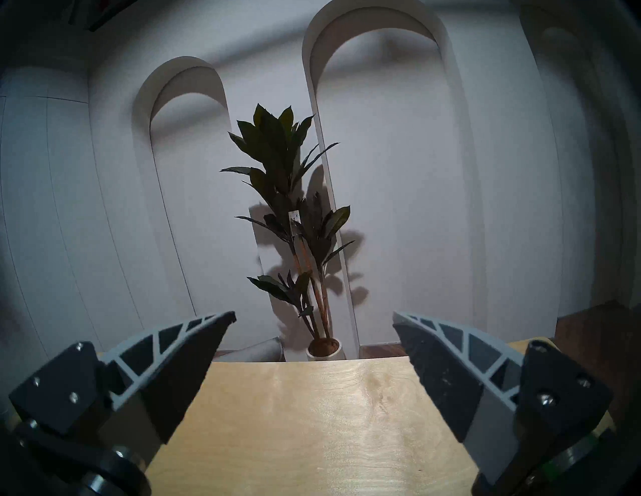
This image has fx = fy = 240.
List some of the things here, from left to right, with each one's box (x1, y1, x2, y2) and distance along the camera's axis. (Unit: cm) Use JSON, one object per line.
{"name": "gray cushion", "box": [213, 337, 285, 362], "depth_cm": 155.2}
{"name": "green potted plant", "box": [221, 105, 353, 360], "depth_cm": 130.6}

